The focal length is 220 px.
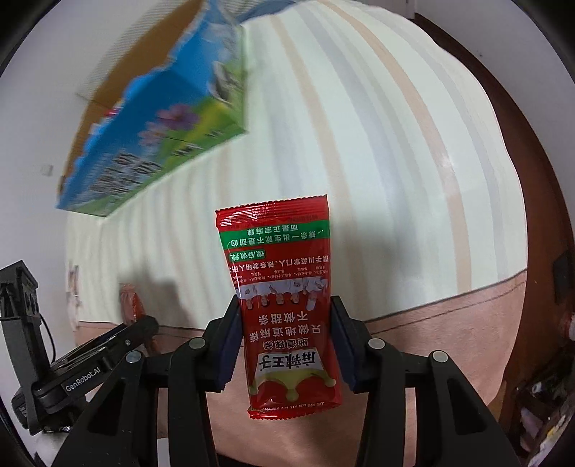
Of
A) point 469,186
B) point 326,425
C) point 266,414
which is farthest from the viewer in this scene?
point 326,425

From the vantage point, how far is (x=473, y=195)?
0.135 metres

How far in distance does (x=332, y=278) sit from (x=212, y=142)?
20.3 cm

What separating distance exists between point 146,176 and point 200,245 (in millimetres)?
144

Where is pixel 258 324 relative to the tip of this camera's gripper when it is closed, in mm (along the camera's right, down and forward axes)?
(-14, 2, -29)

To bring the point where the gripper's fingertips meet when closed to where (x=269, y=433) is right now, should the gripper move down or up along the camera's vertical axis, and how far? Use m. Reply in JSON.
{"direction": "down", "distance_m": 0.203}

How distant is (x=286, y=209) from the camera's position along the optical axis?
0.099 meters

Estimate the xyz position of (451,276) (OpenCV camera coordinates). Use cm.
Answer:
(13.9, 2.8, 14.6)

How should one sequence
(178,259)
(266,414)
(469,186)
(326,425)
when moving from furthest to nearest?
(178,259) > (326,425) > (469,186) > (266,414)

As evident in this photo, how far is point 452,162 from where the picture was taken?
14.0cm

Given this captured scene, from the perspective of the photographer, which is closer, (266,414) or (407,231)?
(266,414)

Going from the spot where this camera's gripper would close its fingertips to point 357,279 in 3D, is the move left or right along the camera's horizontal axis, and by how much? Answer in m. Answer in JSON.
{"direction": "right", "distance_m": 0.059}

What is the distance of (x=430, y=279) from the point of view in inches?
6.02

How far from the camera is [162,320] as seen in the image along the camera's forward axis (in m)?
0.275

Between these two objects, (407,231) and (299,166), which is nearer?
(407,231)

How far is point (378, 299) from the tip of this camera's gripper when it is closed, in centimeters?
8.7

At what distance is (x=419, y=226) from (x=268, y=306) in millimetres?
135

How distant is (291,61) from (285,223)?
0.821 feet

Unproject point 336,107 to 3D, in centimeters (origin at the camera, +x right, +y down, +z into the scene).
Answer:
(5.0, -13.6, 18.8)

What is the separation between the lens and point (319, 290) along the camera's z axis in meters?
0.100

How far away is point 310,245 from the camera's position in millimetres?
100

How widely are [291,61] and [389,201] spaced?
0.717 ft

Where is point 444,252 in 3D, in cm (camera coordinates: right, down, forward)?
(13.0, 0.7, 14.8)

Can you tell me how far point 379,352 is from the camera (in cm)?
6.6

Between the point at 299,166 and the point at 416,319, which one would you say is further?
the point at 299,166

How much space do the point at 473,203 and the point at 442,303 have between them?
0.296 ft

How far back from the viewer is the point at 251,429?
0.211 m
